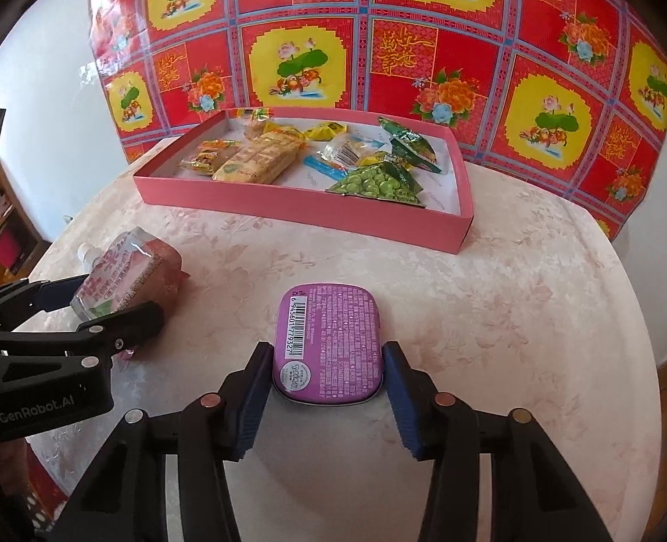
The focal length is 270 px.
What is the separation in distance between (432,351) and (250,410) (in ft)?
0.30

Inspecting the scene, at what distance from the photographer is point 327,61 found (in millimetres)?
226

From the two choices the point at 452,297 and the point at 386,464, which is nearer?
the point at 386,464

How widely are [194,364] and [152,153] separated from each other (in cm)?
31.9

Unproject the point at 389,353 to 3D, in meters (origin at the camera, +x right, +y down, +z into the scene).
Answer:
(0.023, 0.034, 0.106)

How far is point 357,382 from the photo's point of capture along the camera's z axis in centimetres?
10.2

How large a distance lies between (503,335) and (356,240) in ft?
0.36

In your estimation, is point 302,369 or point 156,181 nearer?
point 302,369

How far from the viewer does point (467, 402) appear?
10.9cm

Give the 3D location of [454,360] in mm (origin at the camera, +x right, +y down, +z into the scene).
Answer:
(63, 46, 124)

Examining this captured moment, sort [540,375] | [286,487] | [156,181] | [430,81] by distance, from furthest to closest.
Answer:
[430,81] → [156,181] → [540,375] → [286,487]

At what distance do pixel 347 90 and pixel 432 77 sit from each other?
0.307ft

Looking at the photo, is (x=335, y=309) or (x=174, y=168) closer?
(x=335, y=309)

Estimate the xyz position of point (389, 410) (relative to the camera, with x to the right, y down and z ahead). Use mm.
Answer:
(26, 63, 109)

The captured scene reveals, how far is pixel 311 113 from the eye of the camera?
277 millimetres

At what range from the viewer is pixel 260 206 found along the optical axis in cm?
17.9

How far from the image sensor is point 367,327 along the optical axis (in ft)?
0.39

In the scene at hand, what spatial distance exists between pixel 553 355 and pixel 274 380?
162 millimetres

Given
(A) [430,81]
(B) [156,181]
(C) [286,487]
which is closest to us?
(C) [286,487]

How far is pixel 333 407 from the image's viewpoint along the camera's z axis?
0.11 m

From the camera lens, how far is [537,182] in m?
0.26

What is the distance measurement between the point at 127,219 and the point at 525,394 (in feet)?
1.09

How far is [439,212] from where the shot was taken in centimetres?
14.9
